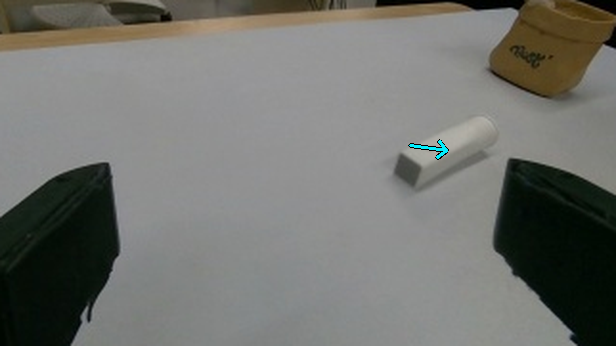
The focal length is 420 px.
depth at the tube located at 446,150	27 centimetres
